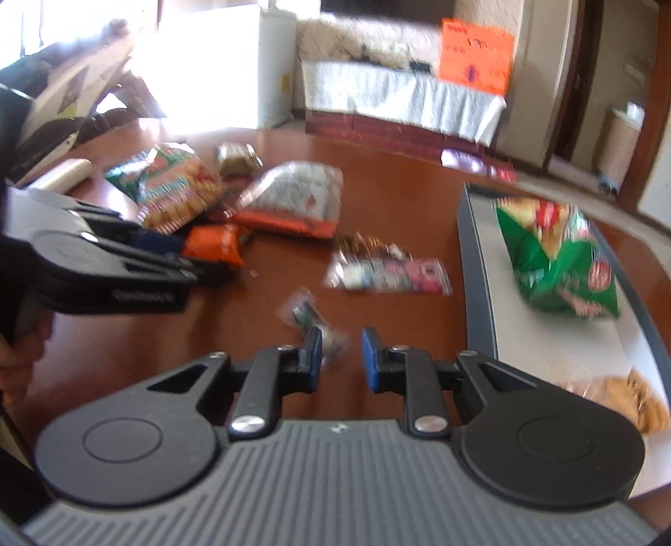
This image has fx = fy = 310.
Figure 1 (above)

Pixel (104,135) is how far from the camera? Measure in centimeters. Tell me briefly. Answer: 53.4 centimeters.
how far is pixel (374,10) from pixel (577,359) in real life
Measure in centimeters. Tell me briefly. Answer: Just about 222.4 centimeters.
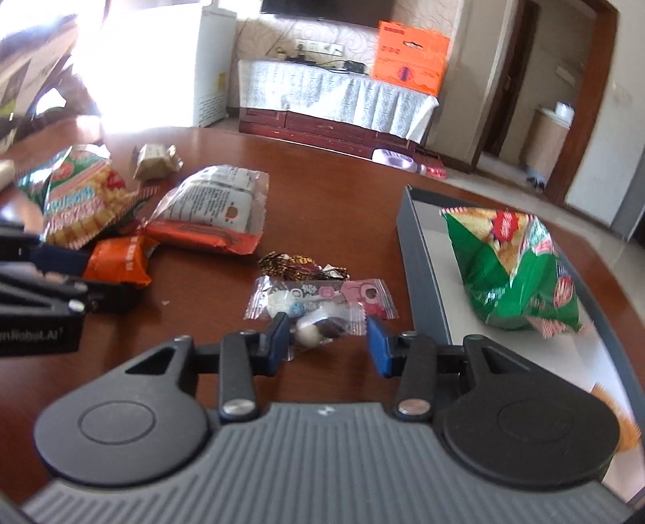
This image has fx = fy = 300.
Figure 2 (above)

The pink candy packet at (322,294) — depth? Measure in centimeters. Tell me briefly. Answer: I'd say 18.7 centimeters.
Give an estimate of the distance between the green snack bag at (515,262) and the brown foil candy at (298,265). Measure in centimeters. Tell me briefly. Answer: ~15.2 centimeters
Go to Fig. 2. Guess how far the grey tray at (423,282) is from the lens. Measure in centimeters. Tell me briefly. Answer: 18.1 centimeters from the camera.
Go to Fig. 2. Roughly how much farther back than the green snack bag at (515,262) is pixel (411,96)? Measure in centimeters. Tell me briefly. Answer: by 131.9 centimeters
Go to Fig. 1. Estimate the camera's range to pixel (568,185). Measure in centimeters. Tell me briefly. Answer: It's about 191.7 centimeters away.
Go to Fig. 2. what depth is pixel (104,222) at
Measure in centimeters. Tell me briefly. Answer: Roughly 17.8 centimeters.
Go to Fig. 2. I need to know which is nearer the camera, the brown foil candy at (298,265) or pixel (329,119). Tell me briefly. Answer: Pretty sure it's the brown foil candy at (298,265).
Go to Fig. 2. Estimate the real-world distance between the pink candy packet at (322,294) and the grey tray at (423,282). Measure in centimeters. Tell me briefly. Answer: That's roughly 6.4 centimeters.
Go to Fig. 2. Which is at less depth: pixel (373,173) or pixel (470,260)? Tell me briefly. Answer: Looks like pixel (470,260).
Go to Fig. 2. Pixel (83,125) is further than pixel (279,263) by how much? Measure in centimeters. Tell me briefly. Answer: 25.4 centimeters behind.
